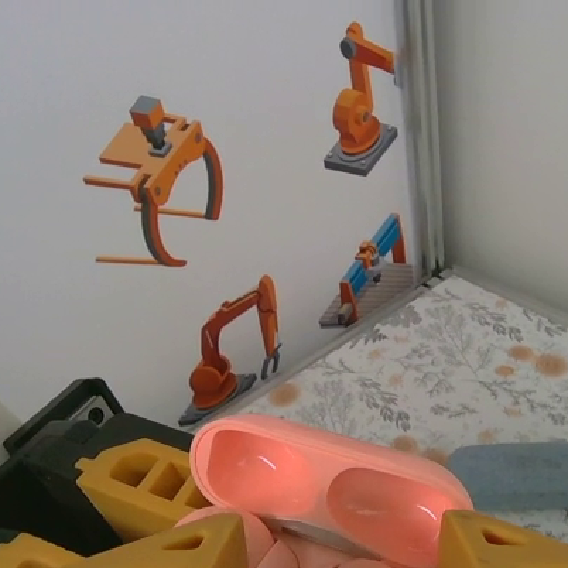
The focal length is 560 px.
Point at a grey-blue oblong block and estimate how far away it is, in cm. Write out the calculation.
Position in the image: (509, 476)
Endpoints: (533, 444), (535, 509)
Size in the image = √((535 - 533)² + (509 - 444)²) = 65 px
Physical size ≈ 6.1 cm
Depth = focal length · physical size / size in the image = 560 · 6.1 / 65 = 52.6 cm
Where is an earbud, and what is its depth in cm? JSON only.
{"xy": [273, 564], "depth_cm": 10.8}
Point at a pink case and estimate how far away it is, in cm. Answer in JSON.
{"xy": [327, 490], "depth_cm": 10.8}
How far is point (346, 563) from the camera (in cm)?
10.4
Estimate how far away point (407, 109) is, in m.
0.761
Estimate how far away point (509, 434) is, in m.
0.606
